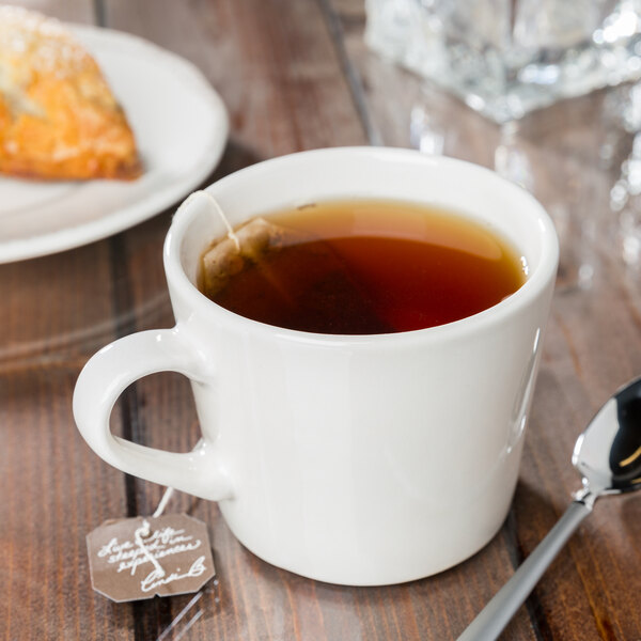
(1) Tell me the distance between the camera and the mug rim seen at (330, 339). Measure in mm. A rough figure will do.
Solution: 287 mm
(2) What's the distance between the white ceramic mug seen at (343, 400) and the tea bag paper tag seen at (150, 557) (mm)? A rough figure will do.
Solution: 74 mm
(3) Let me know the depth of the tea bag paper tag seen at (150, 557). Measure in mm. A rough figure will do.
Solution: 335 mm
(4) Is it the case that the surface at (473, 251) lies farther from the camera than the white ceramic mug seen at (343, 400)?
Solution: yep
